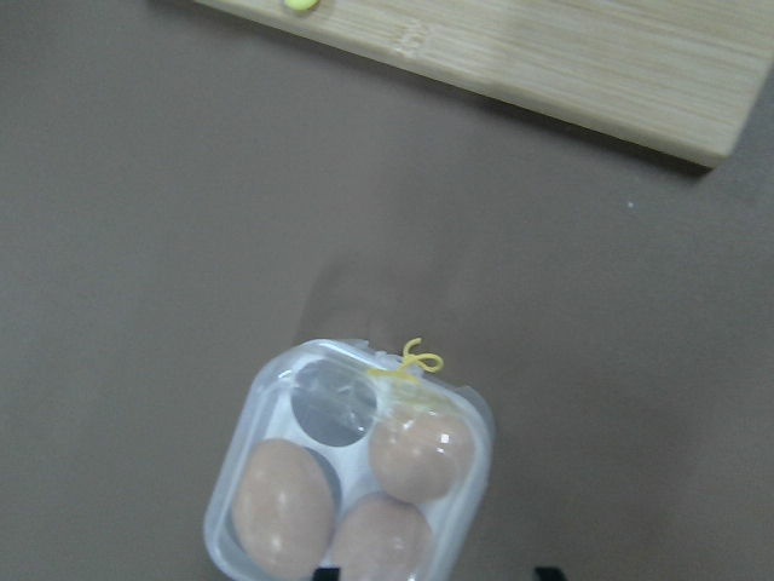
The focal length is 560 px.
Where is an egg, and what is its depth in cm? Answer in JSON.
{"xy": [283, 508], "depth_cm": 22.9}
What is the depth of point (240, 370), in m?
0.30
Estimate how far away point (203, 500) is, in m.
0.31
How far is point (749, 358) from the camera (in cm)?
22.9
